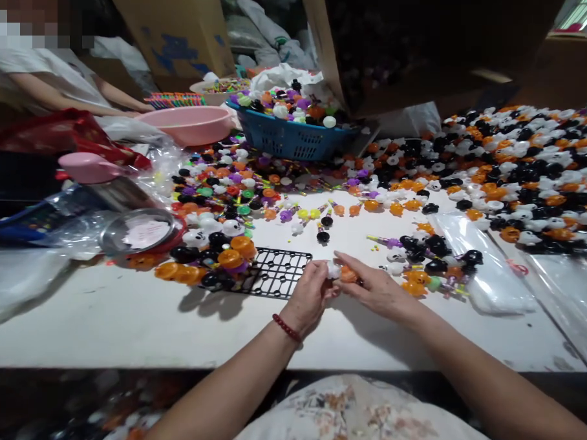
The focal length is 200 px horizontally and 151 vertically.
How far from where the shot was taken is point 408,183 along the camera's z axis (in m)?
0.611

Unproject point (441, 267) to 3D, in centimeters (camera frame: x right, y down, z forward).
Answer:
(30.9, 13.5, 38.4)

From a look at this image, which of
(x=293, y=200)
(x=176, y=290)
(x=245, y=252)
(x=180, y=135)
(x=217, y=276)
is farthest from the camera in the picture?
(x=180, y=135)

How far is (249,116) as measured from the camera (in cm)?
52.0

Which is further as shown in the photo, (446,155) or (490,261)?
(446,155)

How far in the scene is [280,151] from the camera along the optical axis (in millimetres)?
589

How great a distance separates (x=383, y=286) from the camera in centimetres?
26.7

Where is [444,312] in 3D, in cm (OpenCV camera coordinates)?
(28.3, 23.3, 34.5)

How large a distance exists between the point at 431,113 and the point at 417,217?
572 millimetres

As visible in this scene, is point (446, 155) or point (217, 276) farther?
point (446, 155)

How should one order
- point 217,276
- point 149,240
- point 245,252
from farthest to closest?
1. point 149,240
2. point 245,252
3. point 217,276

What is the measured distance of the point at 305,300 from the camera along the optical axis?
1.049 feet

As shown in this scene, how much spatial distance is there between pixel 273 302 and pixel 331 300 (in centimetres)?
10.9

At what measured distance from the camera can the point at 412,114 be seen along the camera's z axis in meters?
0.675

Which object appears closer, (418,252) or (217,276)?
(217,276)

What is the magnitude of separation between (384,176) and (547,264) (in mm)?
497

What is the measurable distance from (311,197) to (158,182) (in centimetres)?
43.8

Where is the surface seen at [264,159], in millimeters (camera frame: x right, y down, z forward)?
(-80, -236, 624)

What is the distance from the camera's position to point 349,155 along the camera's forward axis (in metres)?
0.685

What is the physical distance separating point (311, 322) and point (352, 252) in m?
0.209

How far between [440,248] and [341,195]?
33.3 cm

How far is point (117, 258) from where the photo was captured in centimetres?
50.6

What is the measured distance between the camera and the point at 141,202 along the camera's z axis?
1.854 feet
